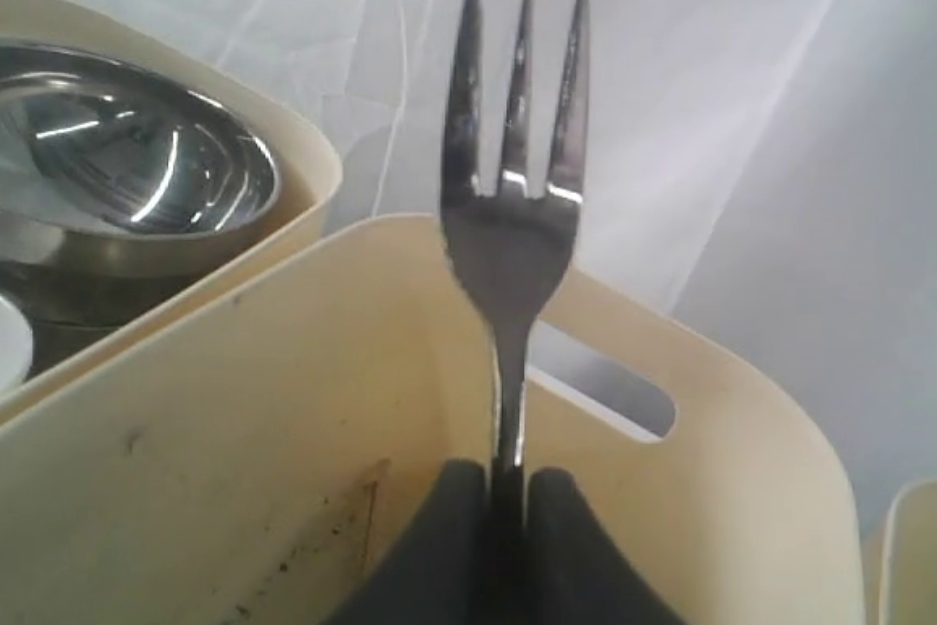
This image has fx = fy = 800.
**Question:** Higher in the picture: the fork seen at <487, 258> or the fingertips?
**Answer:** the fork seen at <487, 258>

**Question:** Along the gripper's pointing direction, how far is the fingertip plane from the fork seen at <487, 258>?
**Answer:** 1.3 centimetres

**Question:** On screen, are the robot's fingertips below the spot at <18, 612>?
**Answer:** no

